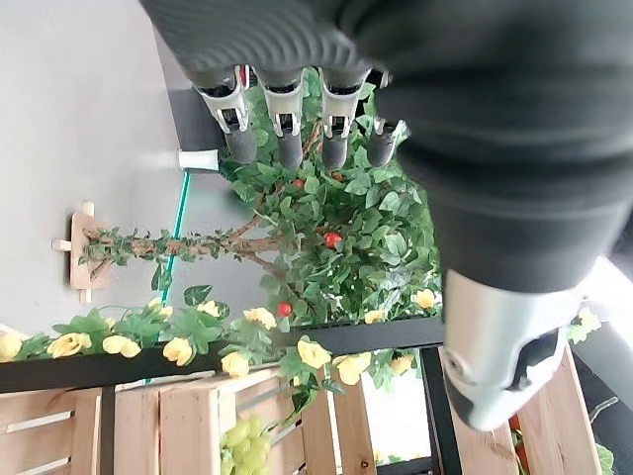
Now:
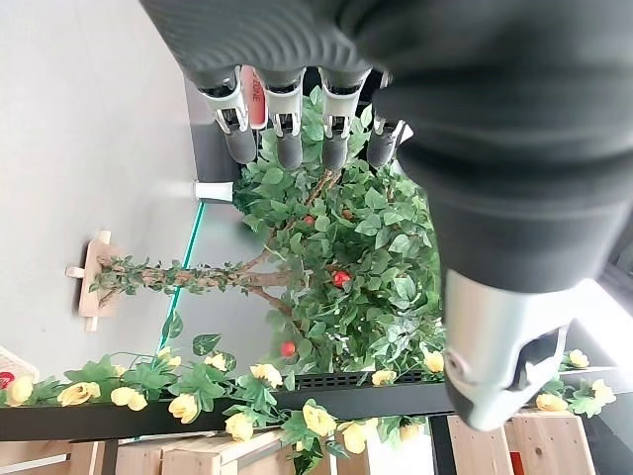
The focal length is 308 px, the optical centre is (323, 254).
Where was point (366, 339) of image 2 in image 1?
[359, 297]
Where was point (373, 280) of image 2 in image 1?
[364, 239]
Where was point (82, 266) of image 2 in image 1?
[68, 239]
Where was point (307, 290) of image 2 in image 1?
[299, 253]
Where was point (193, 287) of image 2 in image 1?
[185, 255]
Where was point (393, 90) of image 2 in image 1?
on the gripper
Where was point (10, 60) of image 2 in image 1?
out of view
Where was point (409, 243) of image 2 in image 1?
[400, 201]
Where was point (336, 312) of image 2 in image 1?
[329, 273]
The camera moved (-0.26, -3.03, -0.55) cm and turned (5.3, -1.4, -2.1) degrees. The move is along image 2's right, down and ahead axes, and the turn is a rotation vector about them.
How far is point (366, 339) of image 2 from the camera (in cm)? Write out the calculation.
Match in image 1: (359, 297)
Lens distortion: small
Corrected for the turn = (359, 297) rotated by (-5.3, 1.4, 2.1) degrees = (365, 328)
Parallax in y = 328 - 339 = -11 px
Pixels from centre = 328 - 254 = 74 px
Depth = (focal length * move down - pixels from centre * move ahead) / parallax = (308 * (-3.03) - 74 * (-0.55)) / (-11) = (-933.24 - (-40.7)) / (-11) = -892.54 / (-11) = 81.1 cm
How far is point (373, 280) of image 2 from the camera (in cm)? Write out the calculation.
Match in image 1: (364, 239)
Lens distortion: small
Corrected for the turn = (364, 239) rotated by (-5.3, 1.4, 2.1) degrees = (372, 269)
Parallax in y = 269 - 280 = -11 px
Pixels from centre = 269 - 254 = 15 px
Depth = (focal length * move down - pixels from centre * move ahead) / parallax = (308 * (-3.03) - 15 * (-0.55)) / (-11) = (-933.24 - (-8.25)) / (-11) = -924.99 / (-11) = 84.1 cm
